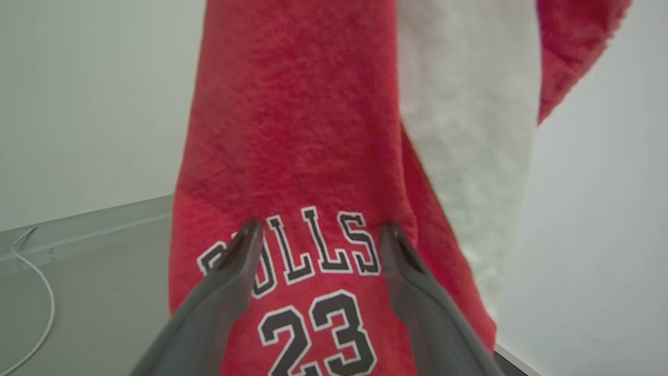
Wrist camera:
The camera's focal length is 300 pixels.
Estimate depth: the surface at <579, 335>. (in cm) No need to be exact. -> 57
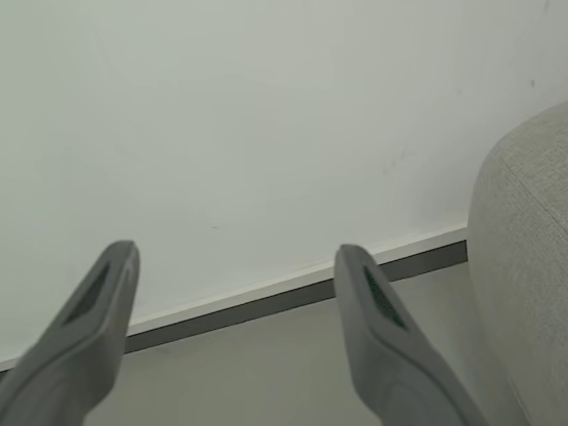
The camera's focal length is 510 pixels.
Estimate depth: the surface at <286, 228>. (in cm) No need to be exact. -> 80
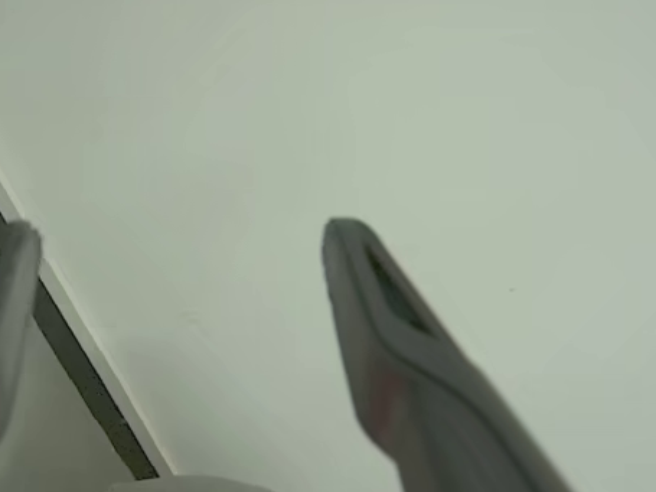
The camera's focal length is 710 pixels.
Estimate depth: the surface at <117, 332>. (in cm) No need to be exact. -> 92
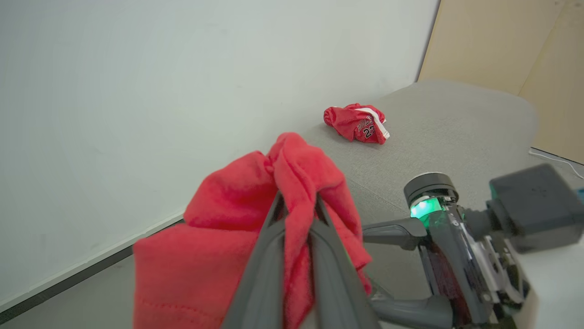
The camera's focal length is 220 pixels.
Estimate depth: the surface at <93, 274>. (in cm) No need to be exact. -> 67
